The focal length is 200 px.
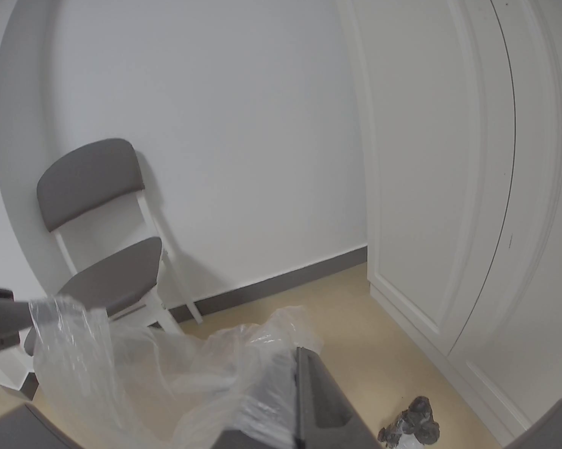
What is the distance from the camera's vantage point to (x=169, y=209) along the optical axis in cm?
65.8

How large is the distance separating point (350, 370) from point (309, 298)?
36.6 centimetres

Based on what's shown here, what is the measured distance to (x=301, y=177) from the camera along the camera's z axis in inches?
28.82

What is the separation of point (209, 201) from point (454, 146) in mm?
697

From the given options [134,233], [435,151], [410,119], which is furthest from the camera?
[134,233]

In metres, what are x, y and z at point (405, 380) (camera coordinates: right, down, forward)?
(0.346, 0.422, 0.372)

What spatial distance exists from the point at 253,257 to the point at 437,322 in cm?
66.9

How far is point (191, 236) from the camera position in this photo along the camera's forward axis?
70.7 cm

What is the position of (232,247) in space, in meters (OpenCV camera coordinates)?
(-0.192, 0.087, 0.757)

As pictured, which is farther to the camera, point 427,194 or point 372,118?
point 372,118

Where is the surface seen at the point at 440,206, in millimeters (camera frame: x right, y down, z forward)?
(314, -44, 319)

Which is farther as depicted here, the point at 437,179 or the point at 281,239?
the point at 281,239

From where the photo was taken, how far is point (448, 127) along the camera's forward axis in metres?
0.254

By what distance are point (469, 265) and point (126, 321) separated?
2.222ft

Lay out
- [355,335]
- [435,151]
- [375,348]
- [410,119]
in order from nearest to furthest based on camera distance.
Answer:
[435,151], [410,119], [375,348], [355,335]

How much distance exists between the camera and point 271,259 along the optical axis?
2.666ft

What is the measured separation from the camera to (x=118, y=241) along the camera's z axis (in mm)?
627

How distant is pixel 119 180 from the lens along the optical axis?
51.3 centimetres

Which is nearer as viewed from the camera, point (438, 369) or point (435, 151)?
point (435, 151)

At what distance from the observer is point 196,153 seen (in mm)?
622

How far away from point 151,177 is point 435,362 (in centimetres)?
107.4

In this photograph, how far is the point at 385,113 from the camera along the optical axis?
15.54 inches

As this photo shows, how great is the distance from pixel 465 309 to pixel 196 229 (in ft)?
2.722
